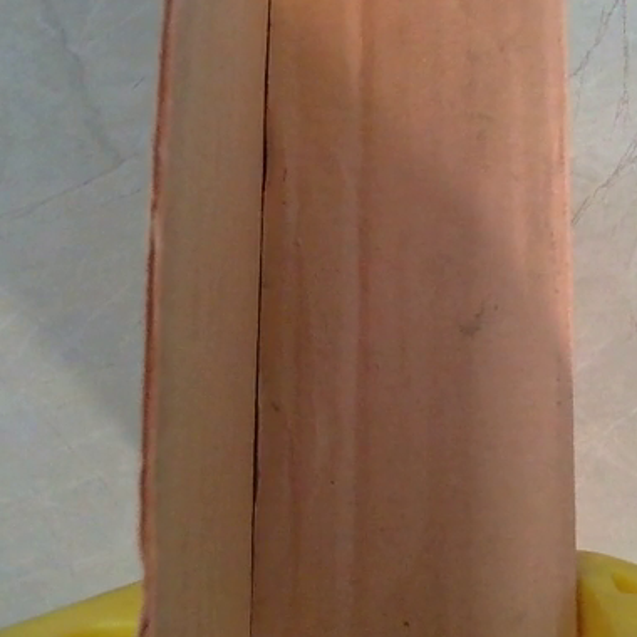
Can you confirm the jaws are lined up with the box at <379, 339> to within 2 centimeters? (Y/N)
N.

